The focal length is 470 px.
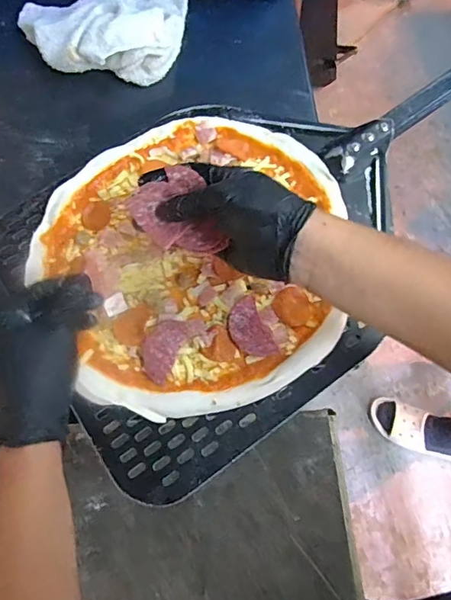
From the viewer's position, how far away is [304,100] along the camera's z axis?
558 millimetres

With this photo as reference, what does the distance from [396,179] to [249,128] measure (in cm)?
129.1

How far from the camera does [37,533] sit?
30.8cm

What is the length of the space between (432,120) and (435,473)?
1256 mm

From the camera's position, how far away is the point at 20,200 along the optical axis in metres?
0.518

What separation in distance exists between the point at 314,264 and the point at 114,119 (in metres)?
0.351

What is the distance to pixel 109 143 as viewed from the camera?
1.813ft

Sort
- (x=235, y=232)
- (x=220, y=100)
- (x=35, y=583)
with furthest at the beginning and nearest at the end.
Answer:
(x=220, y=100) → (x=235, y=232) → (x=35, y=583)

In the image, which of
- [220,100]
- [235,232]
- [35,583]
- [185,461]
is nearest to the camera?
[35,583]

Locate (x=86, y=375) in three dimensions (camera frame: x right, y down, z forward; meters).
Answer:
(-0.130, 0.070, 0.439)

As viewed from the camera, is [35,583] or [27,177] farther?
[27,177]

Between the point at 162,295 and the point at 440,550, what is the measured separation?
1334 mm

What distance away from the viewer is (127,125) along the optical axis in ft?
1.836

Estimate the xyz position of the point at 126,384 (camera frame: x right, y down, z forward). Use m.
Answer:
(-0.093, 0.078, 0.439)

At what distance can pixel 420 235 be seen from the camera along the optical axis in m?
1.687

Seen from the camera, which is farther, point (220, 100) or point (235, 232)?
point (220, 100)

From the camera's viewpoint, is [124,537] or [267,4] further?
[267,4]

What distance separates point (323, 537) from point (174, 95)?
0.542m

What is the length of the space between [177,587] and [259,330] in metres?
0.298

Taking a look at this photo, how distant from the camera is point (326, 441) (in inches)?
22.24

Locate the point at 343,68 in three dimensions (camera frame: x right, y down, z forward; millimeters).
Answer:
(465, -914, 1843)

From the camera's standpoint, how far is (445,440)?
4.652ft

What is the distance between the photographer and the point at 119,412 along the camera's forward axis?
1.428 feet
